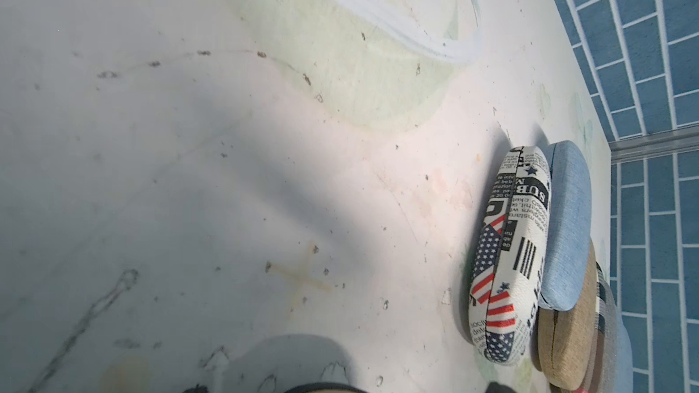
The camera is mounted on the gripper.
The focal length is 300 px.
How far ahead along the tool axis is the newspaper-print case at pixel (507, 255) from the TCP? Answer in centimetres. Just the number.
10.1
Does the end effector have to travel left to line up with the newspaper-print case at pixel (507, 255)? Return a boolean.
False
